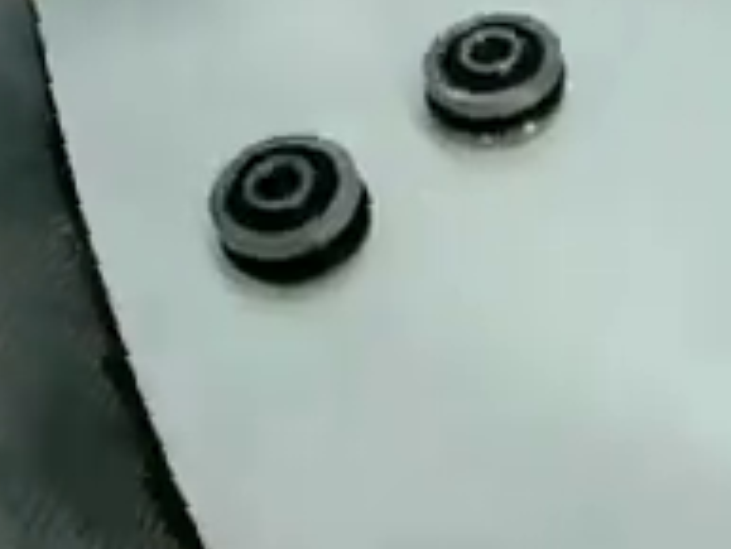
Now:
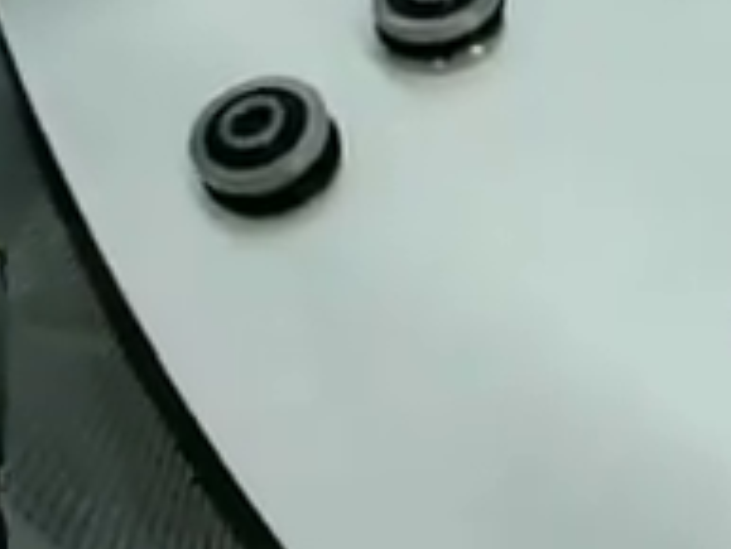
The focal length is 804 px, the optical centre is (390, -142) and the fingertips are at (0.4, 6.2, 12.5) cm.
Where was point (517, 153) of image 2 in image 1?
[556, 229]
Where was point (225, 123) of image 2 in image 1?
[249, 181]
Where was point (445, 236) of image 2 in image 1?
[471, 311]
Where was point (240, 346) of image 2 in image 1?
[247, 407]
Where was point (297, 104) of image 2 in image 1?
[329, 168]
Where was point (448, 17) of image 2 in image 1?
[504, 91]
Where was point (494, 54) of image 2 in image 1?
[548, 131]
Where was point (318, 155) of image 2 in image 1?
[346, 224]
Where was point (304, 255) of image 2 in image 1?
[322, 324]
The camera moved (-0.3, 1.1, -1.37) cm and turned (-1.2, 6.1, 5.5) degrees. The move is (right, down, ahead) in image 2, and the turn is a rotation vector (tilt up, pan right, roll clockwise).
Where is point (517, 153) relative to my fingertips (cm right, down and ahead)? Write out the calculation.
Match in image 1: (556, 229)
Lens distortion: too large to triangulate
Depth: about 20.5 cm
Right of the camera: about 3.4 cm
Down from the camera: about 8.0 cm
Offset = (right, down, depth) - fingertips = (3.4, 8.0, 20.5) - (0.4, 6.2, 12.5) = (3.0, 1.8, 8.0) cm
Between the fingers? no
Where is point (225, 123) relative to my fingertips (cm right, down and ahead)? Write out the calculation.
Match in image 1: (249, 181)
Lens distortion: too large to triangulate
Depth: about 22.2 cm
Right of the camera: about -4.8 cm
Down from the camera: about 7.7 cm
Offset = (right, down, depth) - fingertips = (-4.8, 7.7, 22.2) - (0.4, 6.2, 12.5) = (-5.2, 1.5, 9.7) cm
Between the fingers? no
